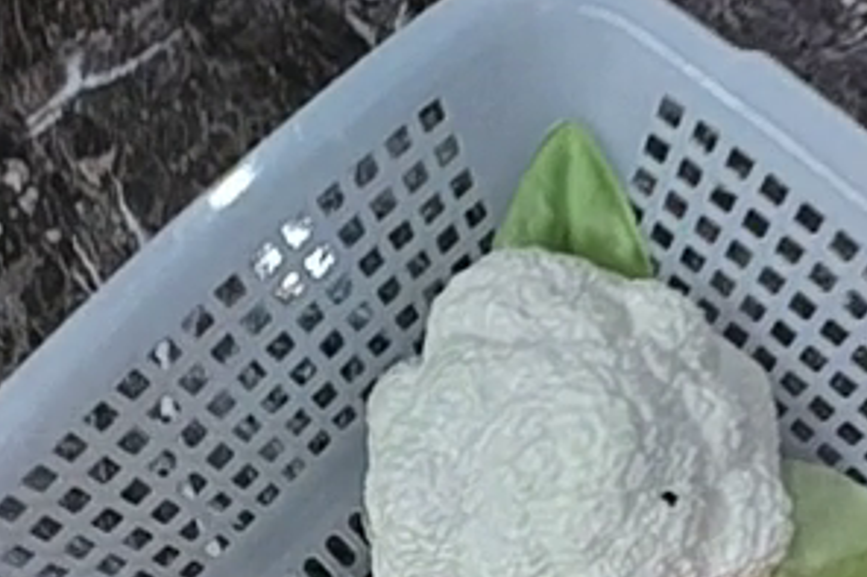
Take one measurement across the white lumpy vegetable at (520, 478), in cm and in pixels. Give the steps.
True size ≈ 9.7 cm
Opposite edges: (367, 478), (780, 478)
Apparent size = 780 - 367 = 413 px
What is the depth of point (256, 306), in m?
0.226
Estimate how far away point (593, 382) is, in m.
0.217
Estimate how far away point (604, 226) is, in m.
0.261
